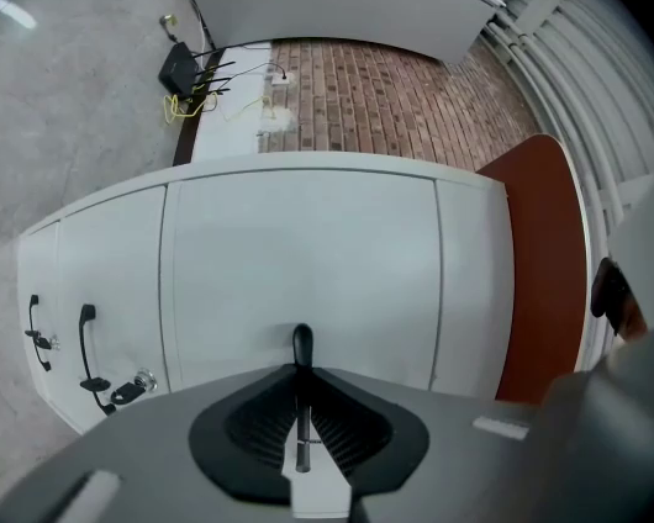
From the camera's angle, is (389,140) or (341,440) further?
(389,140)

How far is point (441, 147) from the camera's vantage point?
2.485 ft

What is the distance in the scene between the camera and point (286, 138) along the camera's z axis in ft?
2.253

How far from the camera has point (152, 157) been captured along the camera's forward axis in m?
0.471

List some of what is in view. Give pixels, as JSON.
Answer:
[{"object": "red-brown panel", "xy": [549, 262]}]

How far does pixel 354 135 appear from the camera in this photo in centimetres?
71.6

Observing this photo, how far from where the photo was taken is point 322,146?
700mm

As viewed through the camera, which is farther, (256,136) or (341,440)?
(256,136)

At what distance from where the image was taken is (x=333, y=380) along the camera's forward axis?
3.27 inches

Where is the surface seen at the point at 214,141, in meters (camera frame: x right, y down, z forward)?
(-0.457, -0.524, 0.632)

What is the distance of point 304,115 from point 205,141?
43.6 centimetres

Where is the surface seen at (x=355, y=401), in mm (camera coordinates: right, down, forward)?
(13, 56, 64)

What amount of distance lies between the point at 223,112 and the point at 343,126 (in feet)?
1.750

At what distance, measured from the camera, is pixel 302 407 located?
9.2 centimetres

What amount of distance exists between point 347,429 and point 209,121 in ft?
3.430

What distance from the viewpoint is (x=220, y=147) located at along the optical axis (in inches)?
25.09
